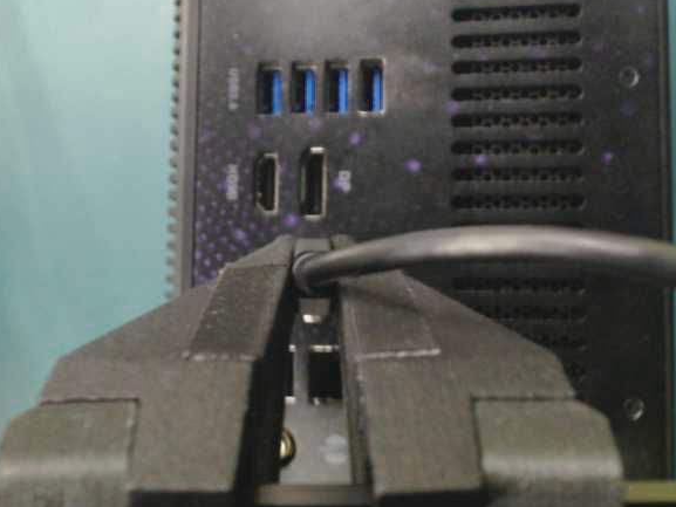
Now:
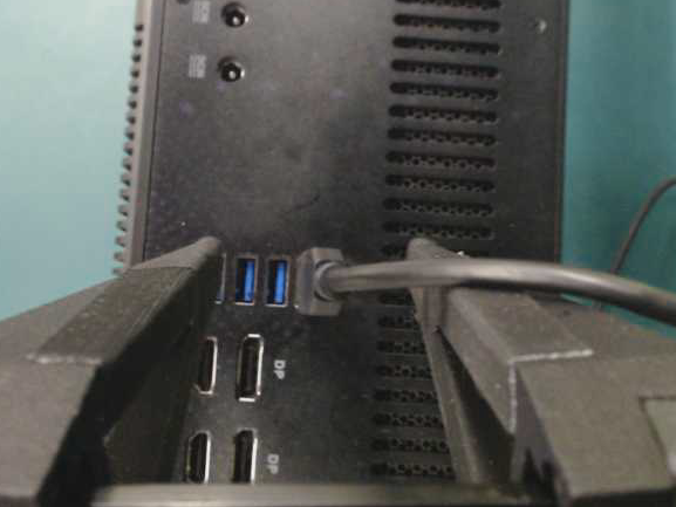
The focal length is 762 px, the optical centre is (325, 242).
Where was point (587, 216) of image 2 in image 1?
out of view
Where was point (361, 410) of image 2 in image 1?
[437, 221]
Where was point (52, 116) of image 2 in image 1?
[160, 35]
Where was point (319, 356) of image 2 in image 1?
[387, 165]
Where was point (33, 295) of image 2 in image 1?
[153, 211]
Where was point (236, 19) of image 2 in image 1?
out of view
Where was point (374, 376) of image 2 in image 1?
[449, 183]
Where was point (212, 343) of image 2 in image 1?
[273, 161]
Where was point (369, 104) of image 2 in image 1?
out of view
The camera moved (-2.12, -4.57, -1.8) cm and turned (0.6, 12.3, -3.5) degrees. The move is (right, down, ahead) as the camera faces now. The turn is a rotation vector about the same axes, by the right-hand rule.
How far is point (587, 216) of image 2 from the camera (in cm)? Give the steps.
In image 1: out of view, so can't triangulate
Depth ≈ 39.4 cm
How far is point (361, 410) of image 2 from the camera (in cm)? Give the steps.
In image 1: (437, 221)
Lens distortion: small
Without the rotation = (437, 221) rotated by (-0.6, -12.3, 3.5) degrees = (273, 231)
Disparity in y = 231 − 410 = -179 px
Pixels from centre = 231 − 242 = -11 px
Depth = (focal length × move down − pixels from centre × move ahead) ÷ disparity = (762 × (-4.57) − (-11) × (-1.8)) ÷ (-179) = (-3482.34 − 19.8) ÷ (-179) = -3502.14 ÷ (-179) = 19.6 cm
